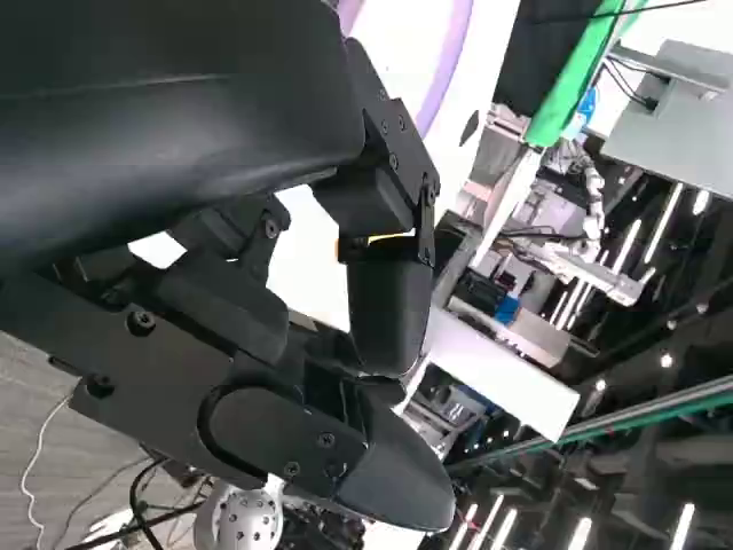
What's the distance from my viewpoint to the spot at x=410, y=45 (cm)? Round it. 33
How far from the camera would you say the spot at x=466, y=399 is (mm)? 5150
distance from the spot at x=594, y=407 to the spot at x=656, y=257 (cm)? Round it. 167
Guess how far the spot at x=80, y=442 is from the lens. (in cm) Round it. 148
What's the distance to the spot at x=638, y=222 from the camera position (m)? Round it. 4.97
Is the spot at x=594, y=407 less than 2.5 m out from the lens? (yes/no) No
